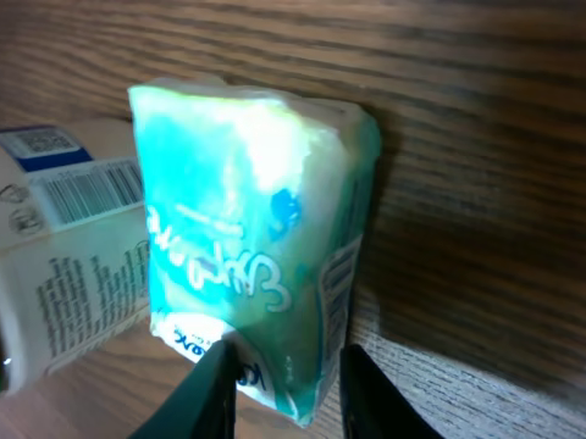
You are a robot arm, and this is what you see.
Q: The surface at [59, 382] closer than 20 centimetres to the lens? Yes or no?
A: no
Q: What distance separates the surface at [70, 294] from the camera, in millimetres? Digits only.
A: 92
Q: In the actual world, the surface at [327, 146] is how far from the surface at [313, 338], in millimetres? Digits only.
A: 41
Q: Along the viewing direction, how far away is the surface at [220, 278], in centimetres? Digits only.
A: 9
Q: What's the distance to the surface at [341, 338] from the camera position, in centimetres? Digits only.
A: 10
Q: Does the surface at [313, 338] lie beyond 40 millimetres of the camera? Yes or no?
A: yes
